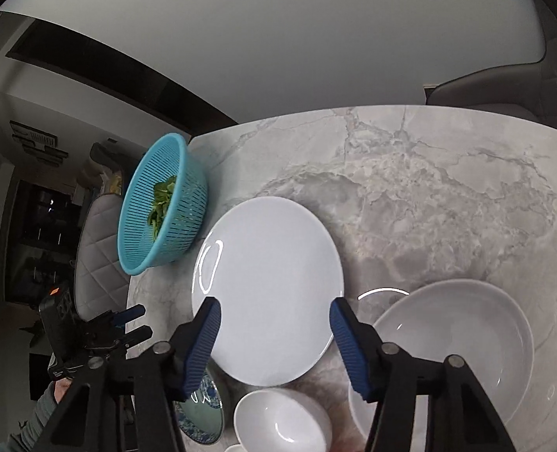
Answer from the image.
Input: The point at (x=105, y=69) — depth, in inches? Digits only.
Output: 76.3
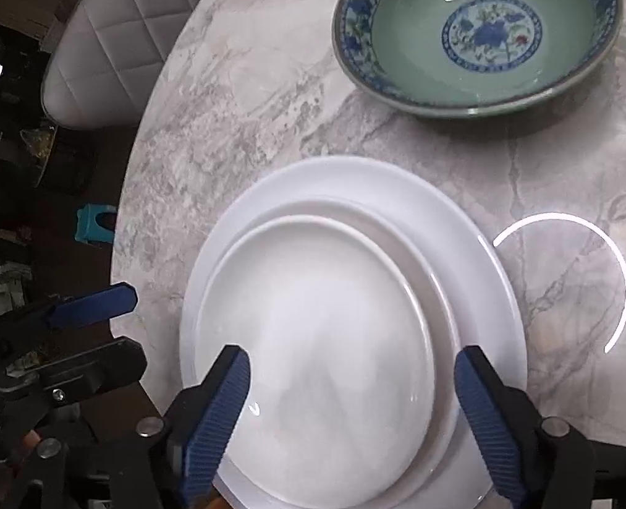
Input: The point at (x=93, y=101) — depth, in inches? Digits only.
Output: 21.8
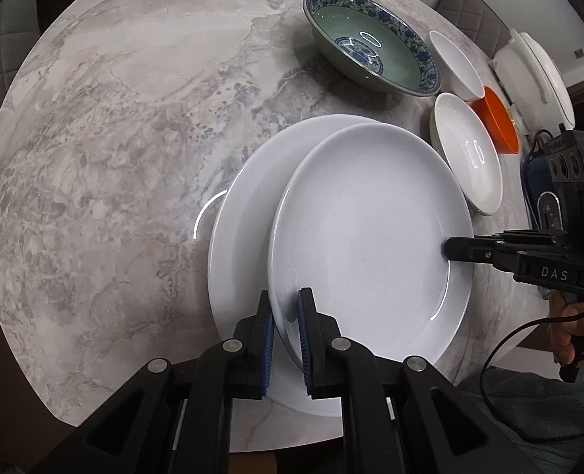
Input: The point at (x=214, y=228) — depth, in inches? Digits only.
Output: 4.9
